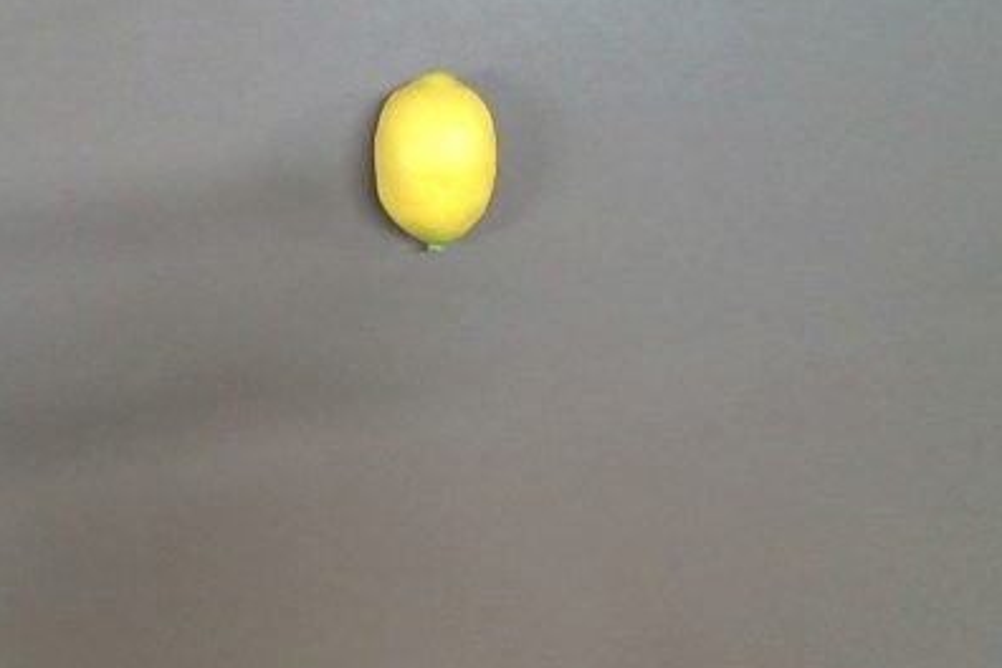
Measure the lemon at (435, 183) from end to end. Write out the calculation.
True span ~ 9.1 cm
Endpoints: (435, 72), (435, 249)
Apparent span = 249 - 72 = 177 px
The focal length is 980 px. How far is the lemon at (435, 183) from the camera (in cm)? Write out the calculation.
Depth = focal length * true span / apparent span = 980 * 9.1 / 177 = 50.4 cm
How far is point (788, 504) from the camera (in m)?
0.60
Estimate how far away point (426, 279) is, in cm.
56.4
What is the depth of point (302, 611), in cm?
62.8
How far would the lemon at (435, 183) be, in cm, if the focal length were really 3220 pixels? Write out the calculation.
Depth = focal length * true span / apparent span = 3220 * 9.1 / 177 = 165.5 cm
